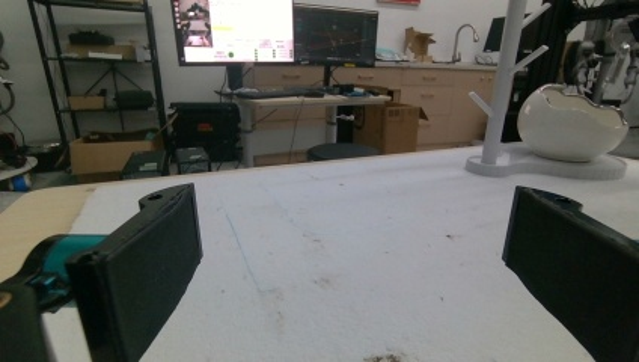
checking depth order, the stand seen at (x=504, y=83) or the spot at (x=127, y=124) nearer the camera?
The stand seen at (x=504, y=83).
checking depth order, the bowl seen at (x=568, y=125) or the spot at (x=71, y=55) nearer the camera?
The bowl seen at (x=568, y=125).
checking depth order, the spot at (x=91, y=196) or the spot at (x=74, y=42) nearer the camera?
The spot at (x=91, y=196).
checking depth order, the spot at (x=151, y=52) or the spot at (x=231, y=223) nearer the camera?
The spot at (x=231, y=223).
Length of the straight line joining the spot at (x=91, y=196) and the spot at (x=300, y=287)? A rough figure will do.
29 centimeters.
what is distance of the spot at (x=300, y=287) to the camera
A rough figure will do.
22 centimeters.
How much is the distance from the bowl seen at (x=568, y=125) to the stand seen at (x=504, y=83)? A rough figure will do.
13 centimeters.
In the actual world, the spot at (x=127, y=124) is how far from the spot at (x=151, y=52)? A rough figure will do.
65 centimeters.
